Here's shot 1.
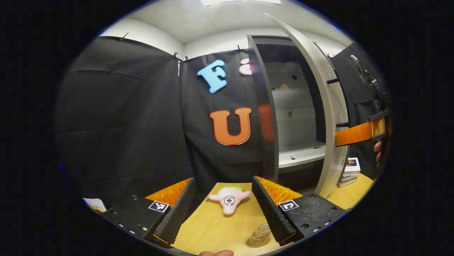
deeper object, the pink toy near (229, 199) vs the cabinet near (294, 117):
The cabinet
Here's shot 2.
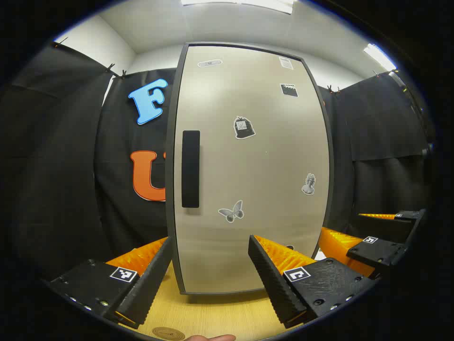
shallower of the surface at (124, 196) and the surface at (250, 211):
The surface at (250, 211)
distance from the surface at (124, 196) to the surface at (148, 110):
59 centimeters
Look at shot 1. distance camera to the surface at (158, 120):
66 centimeters
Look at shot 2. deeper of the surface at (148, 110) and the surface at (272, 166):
The surface at (148, 110)
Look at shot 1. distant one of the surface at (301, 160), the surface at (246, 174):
The surface at (246, 174)
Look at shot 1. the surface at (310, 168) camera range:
52 centimeters
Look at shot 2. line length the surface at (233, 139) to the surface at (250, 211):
17 centimeters
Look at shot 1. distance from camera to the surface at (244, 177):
76 centimeters
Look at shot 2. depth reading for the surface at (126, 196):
67 centimeters
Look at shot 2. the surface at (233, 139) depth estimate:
29 centimeters
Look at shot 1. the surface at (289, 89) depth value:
54 centimeters
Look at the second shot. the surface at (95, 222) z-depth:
57 centimeters
